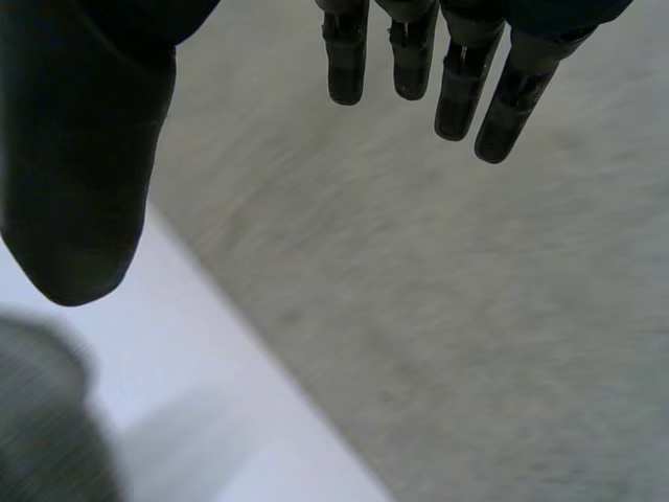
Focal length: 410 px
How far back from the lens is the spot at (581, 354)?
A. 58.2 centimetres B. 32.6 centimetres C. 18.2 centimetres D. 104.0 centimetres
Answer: A
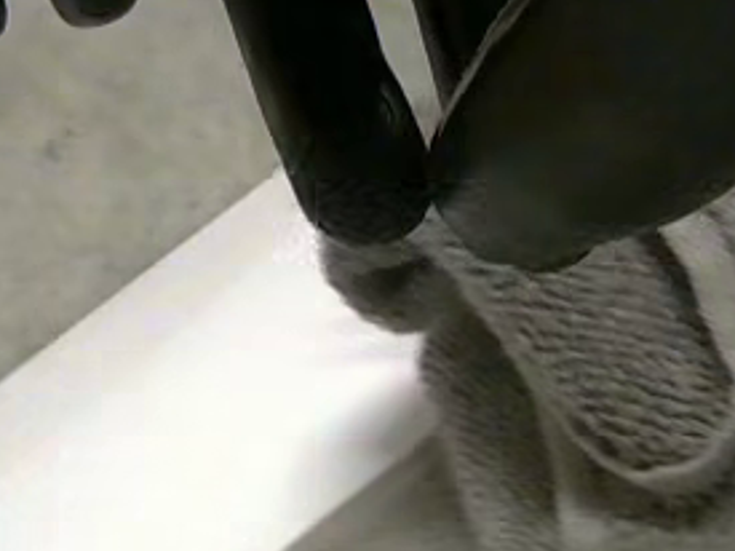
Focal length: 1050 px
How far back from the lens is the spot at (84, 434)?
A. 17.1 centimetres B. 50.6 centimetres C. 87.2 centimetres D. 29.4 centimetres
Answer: B
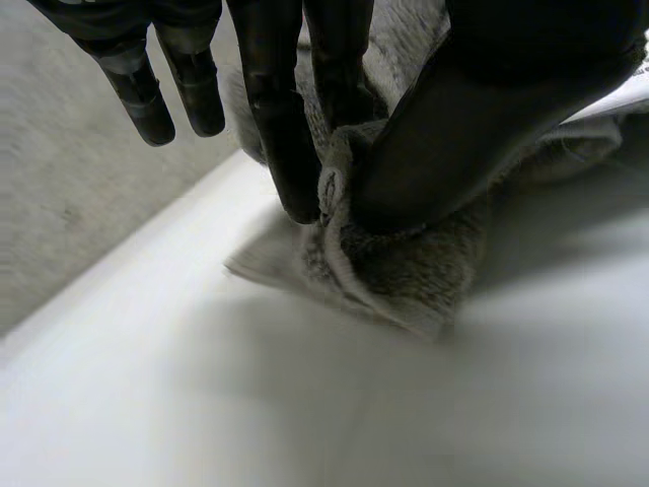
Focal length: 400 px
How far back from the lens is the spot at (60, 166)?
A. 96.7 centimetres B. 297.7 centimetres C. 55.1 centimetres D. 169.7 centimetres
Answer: C
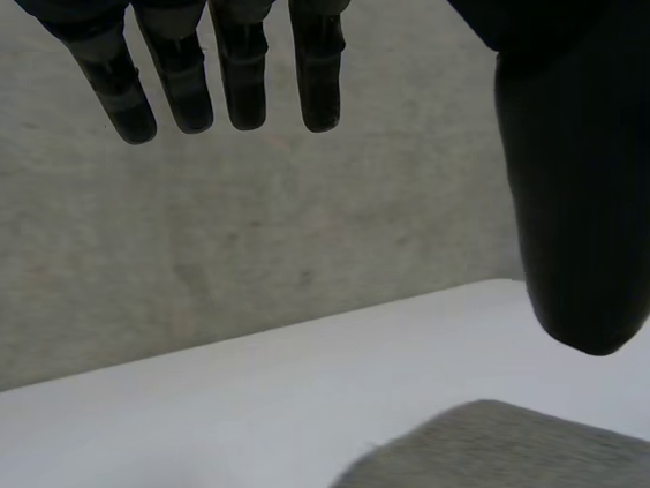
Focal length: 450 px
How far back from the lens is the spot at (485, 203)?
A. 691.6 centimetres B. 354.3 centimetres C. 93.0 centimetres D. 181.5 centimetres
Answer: C
